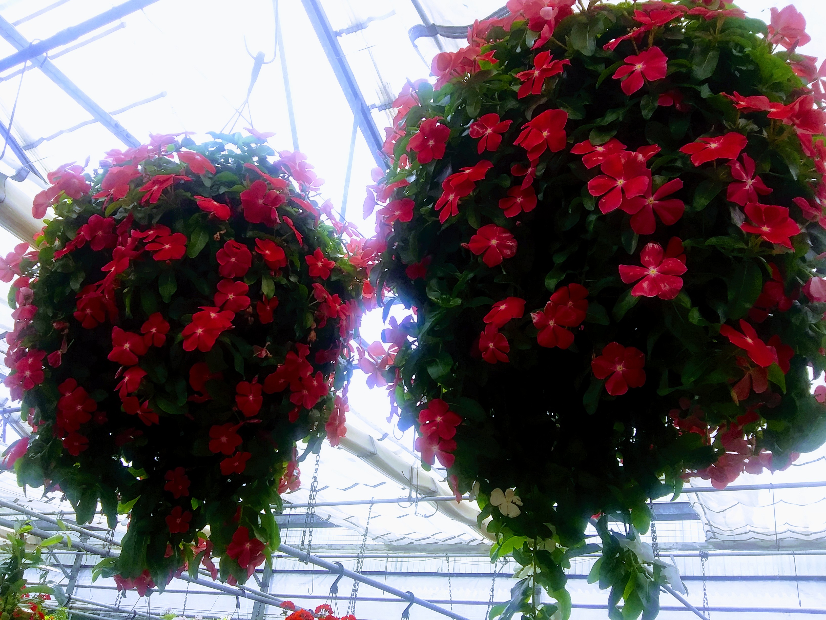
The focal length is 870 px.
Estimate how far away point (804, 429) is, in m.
0.632
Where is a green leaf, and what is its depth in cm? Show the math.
Location: (744, 288)
Endpoints: (735, 317), (752, 260)
Apparent size = sqrt((752 - 735)^2 + (317 - 260)^2) = 59 px
Real size: about 4.0 cm
Distance from the camera = focal length * real size / apparent size = 870 * 4.0 / 59 = 59.0 cm
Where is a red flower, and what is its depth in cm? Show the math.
Location: (715, 148)
Endpoints: (681, 152), (747, 141)
Apparent size = sqrt((747 - 681)^2 + (152 - 141)^2) = 67 px
Real size: about 4.7 cm
Distance from the camera = focal length * real size / apparent size = 870 * 4.7 / 67 = 61.0 cm
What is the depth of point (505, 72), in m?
0.732
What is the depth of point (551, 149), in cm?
64.6
